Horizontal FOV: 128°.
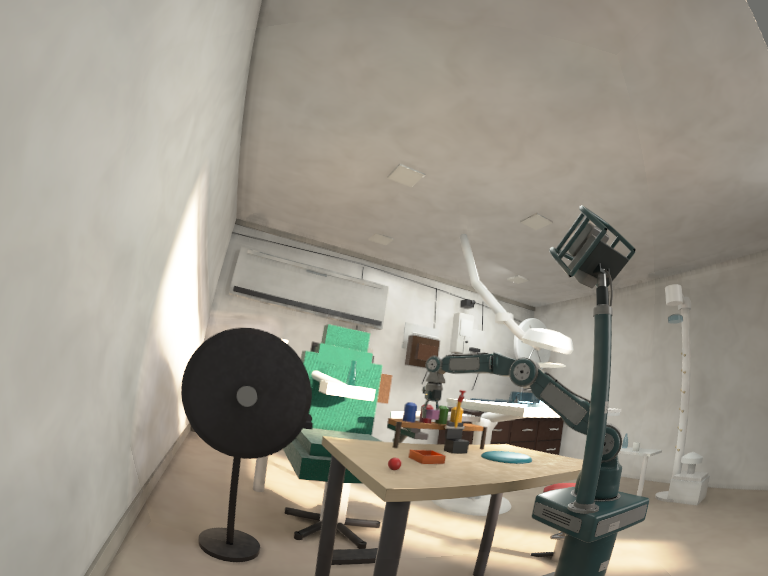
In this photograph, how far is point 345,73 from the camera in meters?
1.971

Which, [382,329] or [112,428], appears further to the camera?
[382,329]

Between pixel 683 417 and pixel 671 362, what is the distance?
1.212 metres

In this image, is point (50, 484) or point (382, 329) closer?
point (50, 484)

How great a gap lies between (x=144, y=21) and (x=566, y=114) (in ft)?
7.846

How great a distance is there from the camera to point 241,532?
1588mm

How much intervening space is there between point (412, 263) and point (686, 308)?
3946mm

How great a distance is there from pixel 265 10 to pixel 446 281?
4.830 meters

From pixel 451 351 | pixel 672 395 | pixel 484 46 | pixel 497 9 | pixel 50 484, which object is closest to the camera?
pixel 50 484

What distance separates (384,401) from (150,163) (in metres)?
2.655

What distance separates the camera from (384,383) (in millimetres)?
3065

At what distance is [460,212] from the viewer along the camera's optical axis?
3.553 meters

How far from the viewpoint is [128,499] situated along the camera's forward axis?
4.129 feet

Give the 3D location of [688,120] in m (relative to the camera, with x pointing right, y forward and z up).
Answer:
(2.134, 1.535, 1.174)

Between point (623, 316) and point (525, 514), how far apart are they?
11.813 ft

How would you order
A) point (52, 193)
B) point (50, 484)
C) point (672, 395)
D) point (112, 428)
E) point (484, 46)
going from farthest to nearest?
point (672, 395) → point (484, 46) → point (112, 428) → point (50, 484) → point (52, 193)

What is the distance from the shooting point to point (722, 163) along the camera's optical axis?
1.713 m

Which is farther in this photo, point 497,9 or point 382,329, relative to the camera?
point 382,329

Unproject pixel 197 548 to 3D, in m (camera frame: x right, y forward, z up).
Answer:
(-1.002, 1.285, -1.400)

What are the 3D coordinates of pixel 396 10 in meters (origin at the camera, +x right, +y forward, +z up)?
(0.068, 1.457, 1.517)

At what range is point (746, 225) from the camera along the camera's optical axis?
2229 millimetres

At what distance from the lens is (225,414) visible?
4.938 feet

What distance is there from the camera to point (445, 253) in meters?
4.690
